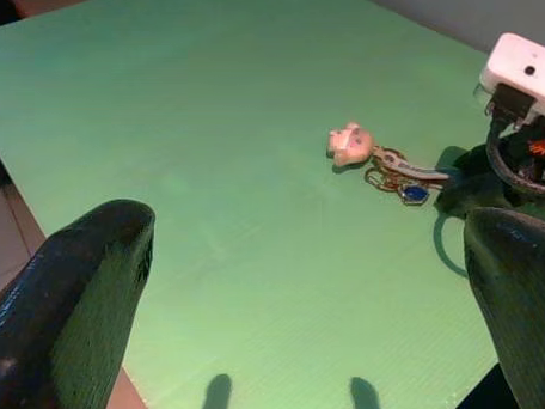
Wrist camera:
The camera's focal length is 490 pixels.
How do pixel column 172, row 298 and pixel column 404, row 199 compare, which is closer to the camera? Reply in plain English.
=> Going with pixel column 172, row 298.
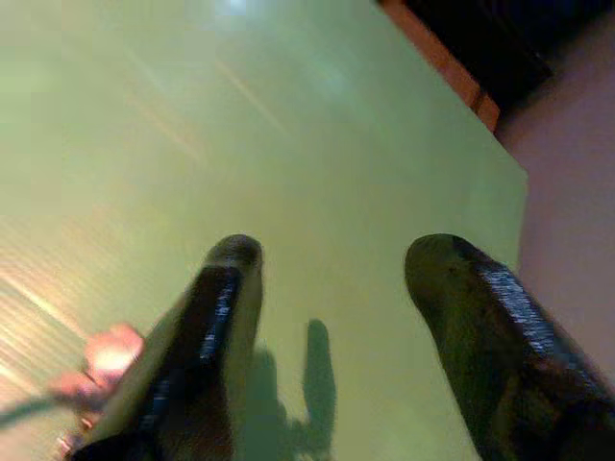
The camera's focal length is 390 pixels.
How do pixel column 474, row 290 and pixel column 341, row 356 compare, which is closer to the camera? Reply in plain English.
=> Going with pixel column 474, row 290.
